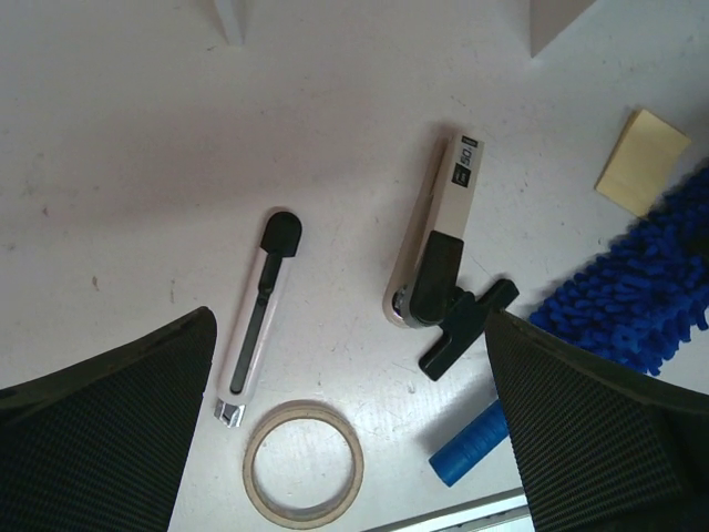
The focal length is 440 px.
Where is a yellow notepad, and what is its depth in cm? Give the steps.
Pixel: (648, 149)
Edge pixels: (619, 204), (664, 122)
Span in the image = √((664 - 619)² + (204 - 122)²) = 94 px
Real span ≈ 7.5 cm
Depth = focal length × real span / span in the image = 440 × 7.5 / 94 = 35.1 cm
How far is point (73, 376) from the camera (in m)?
0.090
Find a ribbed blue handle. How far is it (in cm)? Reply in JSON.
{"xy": [481, 437], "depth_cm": 32.1}
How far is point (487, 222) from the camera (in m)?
0.354
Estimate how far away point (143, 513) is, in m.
0.100
